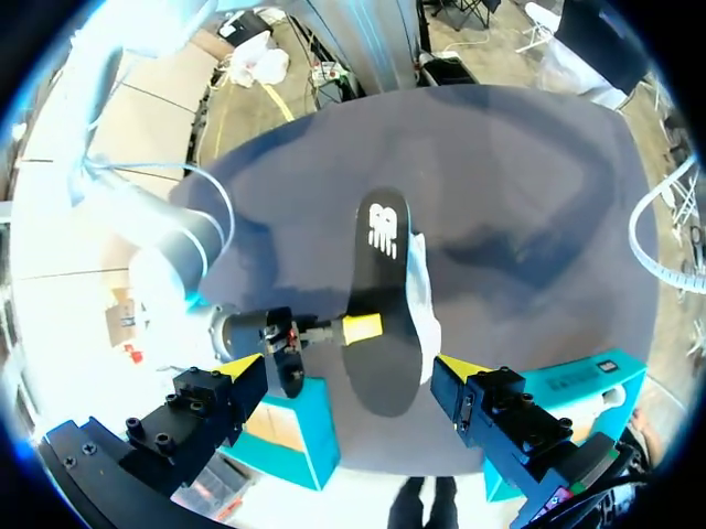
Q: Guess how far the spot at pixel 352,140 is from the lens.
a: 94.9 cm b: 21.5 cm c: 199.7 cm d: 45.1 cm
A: d
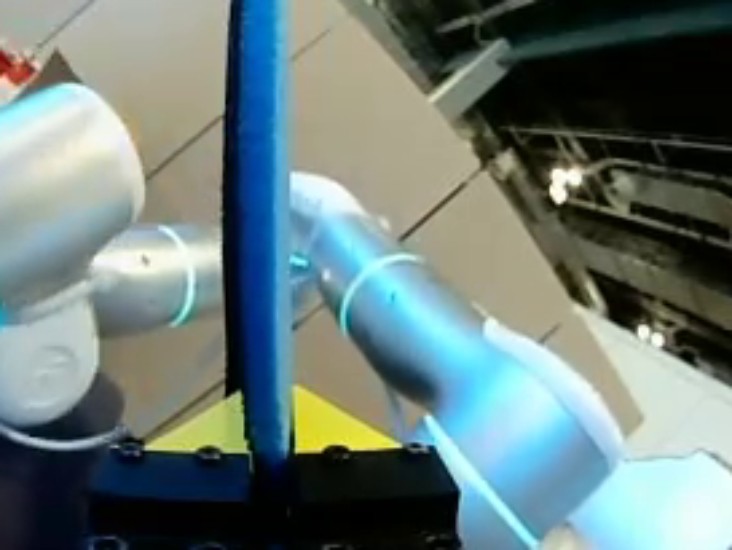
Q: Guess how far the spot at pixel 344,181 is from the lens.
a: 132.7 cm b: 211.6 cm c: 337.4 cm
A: b
